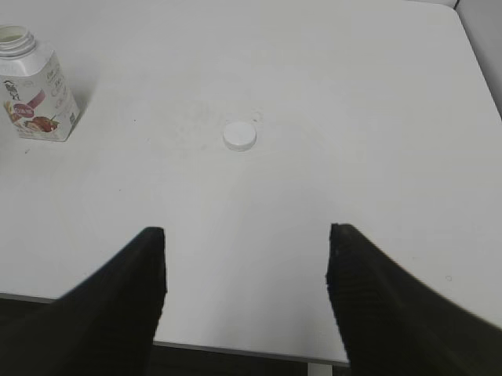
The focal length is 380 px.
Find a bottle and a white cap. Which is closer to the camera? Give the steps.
Bottle: at (37, 101), depth ~ 38.0 cm
White cap: at (239, 135), depth ~ 42.8 cm
Comparison: 38.0 < 42.8
Answer: bottle
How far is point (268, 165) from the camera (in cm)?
41.0
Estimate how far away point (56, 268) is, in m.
0.335
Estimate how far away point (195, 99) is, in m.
0.464
